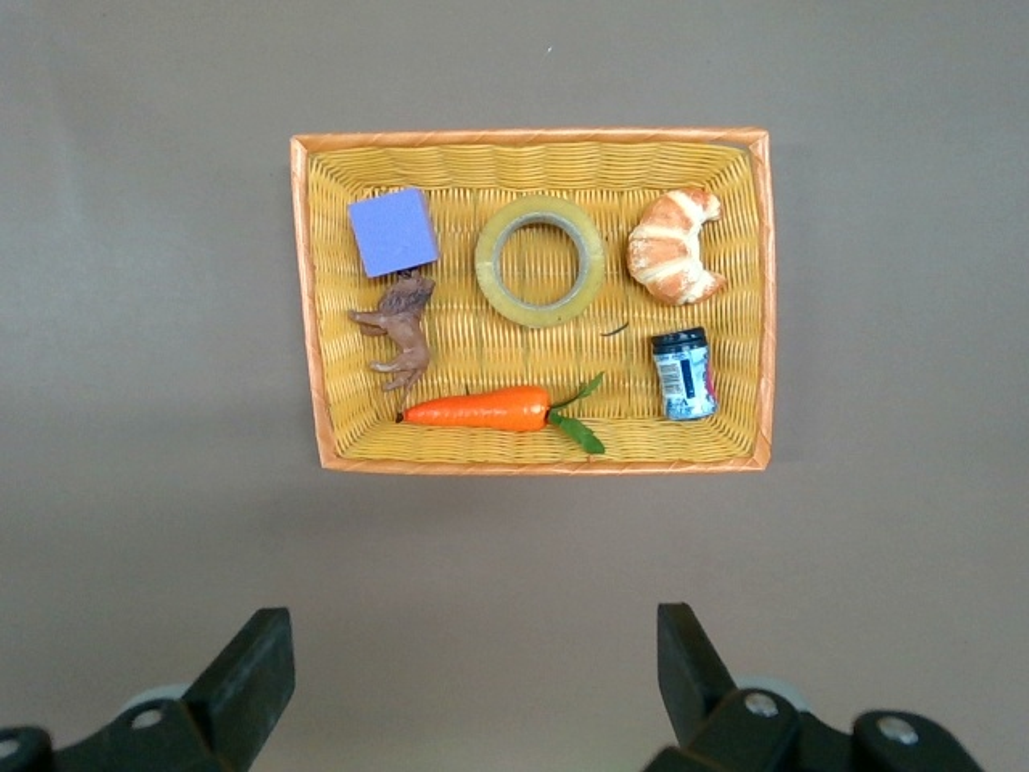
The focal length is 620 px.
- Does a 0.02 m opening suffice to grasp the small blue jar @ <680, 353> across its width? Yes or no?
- No.
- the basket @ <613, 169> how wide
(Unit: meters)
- 0.281 m.
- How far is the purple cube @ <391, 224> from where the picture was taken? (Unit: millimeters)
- 502 mm.
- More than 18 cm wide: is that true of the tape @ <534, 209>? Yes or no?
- No.
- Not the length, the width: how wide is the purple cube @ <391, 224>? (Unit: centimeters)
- 6.1 cm.
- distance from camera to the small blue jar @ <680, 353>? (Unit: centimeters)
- 54.2 cm.
